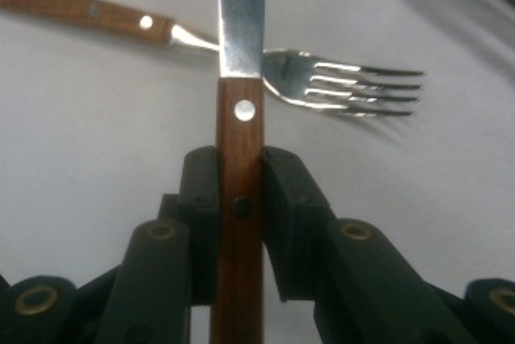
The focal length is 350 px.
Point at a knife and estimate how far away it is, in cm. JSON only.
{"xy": [238, 307], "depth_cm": 8.3}
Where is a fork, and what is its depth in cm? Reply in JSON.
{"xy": [323, 84], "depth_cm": 15.5}
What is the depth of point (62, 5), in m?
0.162
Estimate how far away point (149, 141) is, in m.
0.159
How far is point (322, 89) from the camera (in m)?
0.154
